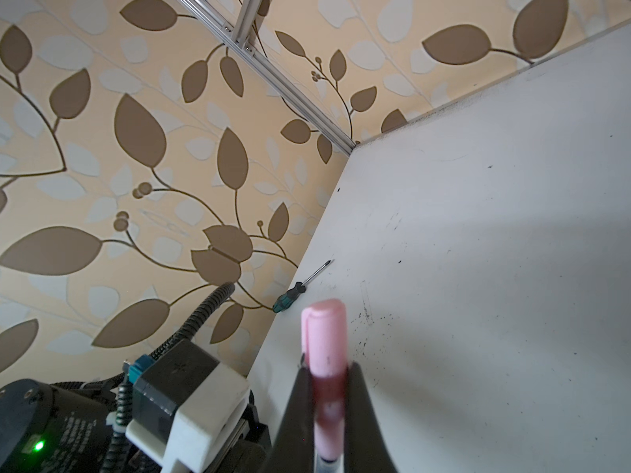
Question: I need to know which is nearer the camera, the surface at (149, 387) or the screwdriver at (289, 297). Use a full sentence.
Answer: Between the surface at (149, 387) and the screwdriver at (289, 297), the lens is nearest to the surface at (149, 387).

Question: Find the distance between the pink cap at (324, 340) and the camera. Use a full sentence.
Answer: The z-distance from the camera to the pink cap at (324, 340) is 8.2cm.

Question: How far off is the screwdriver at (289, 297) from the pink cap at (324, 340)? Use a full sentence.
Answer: From the pink cap at (324, 340) to the screwdriver at (289, 297) it is 58.2cm.

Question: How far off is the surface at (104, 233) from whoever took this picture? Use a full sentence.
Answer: The distance between the lens and the surface at (104, 233) is 60.4cm.

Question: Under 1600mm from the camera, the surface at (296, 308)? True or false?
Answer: True

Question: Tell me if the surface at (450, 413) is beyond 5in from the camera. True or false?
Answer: True

